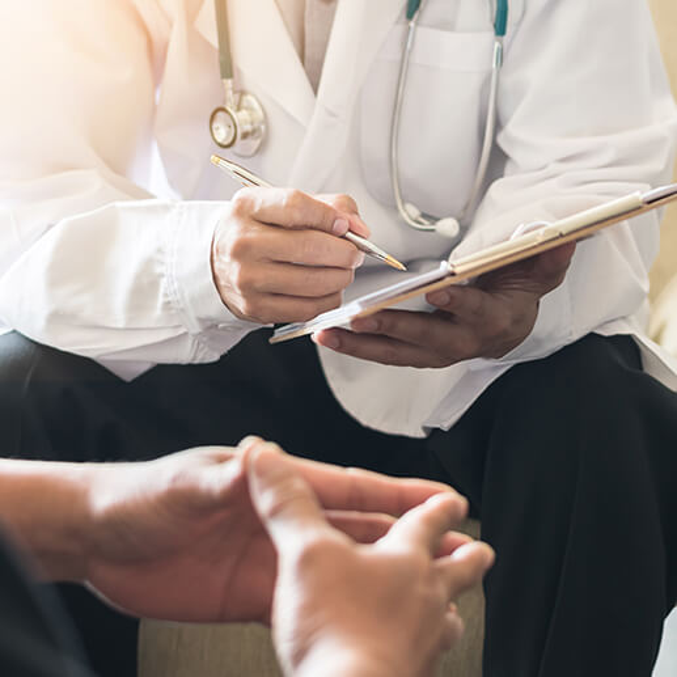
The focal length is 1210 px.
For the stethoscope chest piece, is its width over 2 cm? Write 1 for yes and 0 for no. 1
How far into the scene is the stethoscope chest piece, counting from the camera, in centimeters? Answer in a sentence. The stethoscope chest piece has a depth from the camera of 83.7 cm.
